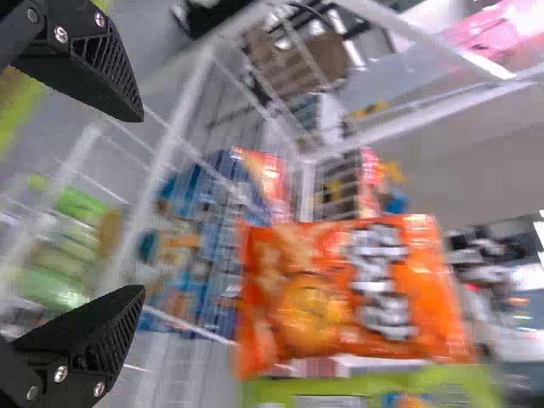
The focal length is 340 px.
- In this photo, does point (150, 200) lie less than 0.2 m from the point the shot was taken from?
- No.
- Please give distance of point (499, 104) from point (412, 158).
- 0.50 m or so.
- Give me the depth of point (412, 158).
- Estimated at 1.97 m.
